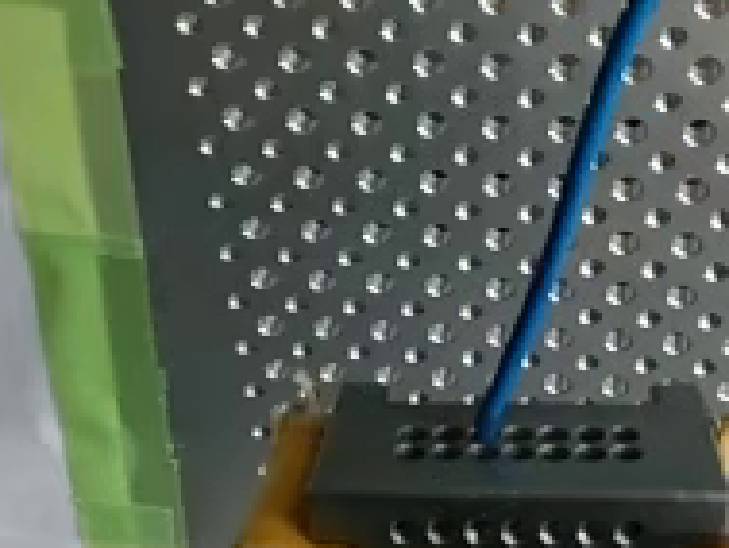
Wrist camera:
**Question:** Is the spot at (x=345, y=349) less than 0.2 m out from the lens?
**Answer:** No.

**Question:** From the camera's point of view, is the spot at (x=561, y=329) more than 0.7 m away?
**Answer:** No.

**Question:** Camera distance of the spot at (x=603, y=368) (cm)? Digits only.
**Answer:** 39.5

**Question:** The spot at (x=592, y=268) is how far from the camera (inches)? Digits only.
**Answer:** 14.8

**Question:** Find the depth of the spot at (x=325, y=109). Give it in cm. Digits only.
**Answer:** 35.6

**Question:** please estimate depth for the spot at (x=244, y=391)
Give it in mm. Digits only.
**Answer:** 430

